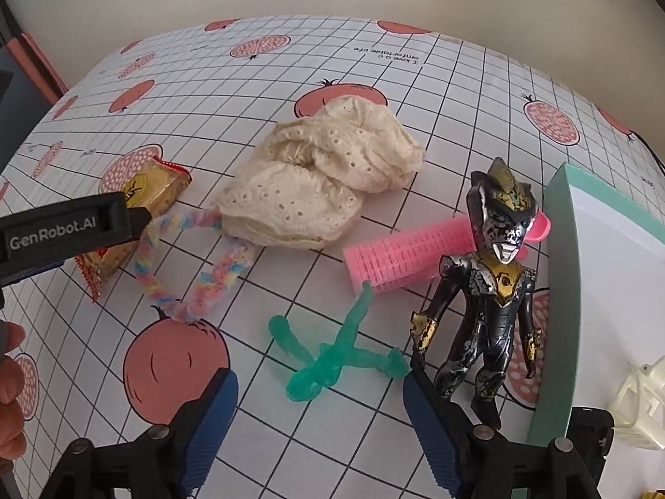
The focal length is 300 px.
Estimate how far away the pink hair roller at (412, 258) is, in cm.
13.3
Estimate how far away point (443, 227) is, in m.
0.125
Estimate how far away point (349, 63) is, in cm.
21.9
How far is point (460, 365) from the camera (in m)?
0.107
